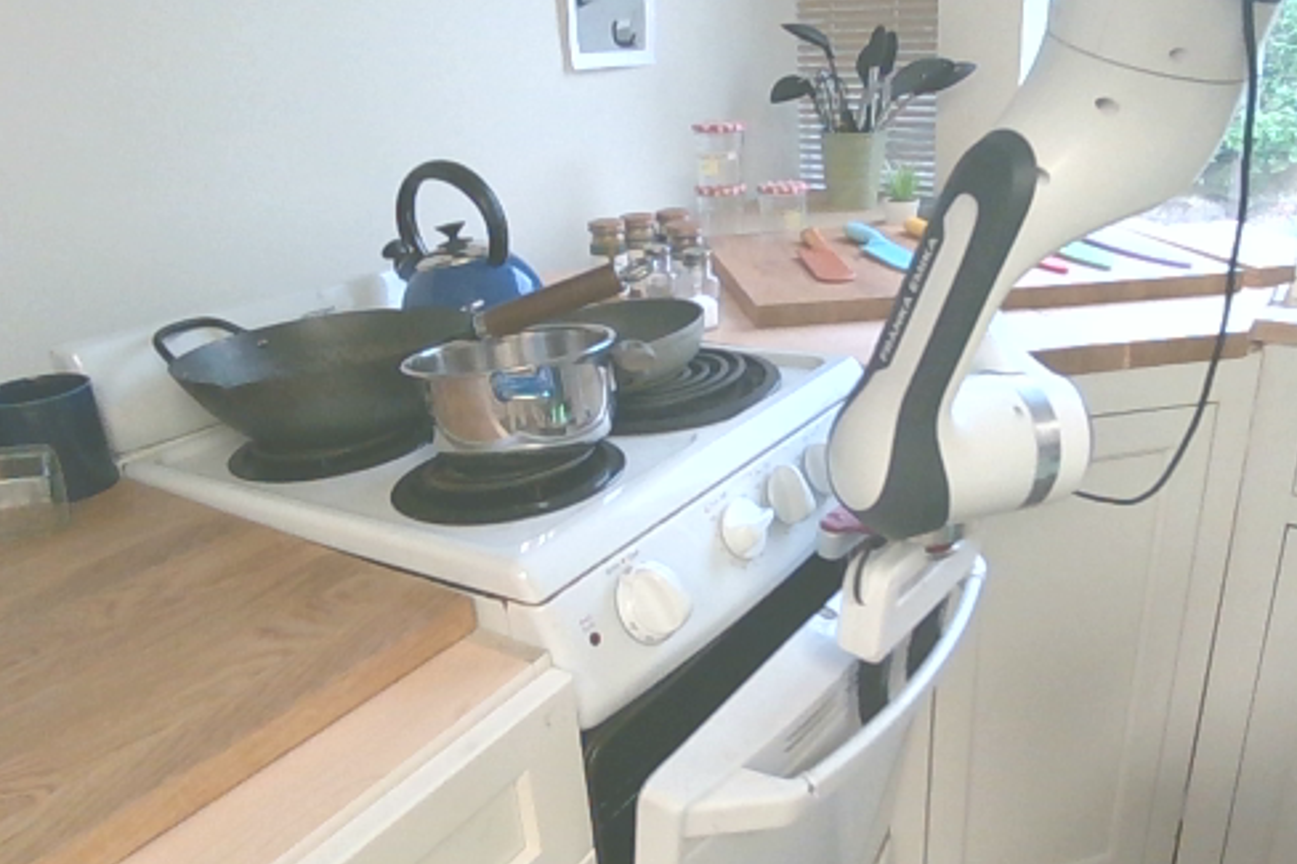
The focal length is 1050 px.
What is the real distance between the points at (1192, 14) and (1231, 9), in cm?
2.0
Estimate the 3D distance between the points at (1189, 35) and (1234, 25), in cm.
2.3
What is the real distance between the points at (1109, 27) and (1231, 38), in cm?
5.9
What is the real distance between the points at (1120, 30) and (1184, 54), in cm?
3.3
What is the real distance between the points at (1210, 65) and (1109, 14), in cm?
5.6
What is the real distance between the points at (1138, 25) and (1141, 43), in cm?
0.9
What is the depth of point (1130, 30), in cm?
52.2
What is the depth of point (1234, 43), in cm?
52.3
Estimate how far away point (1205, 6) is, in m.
0.508
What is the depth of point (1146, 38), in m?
0.521
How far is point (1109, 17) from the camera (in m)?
0.526
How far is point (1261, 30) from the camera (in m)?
0.529
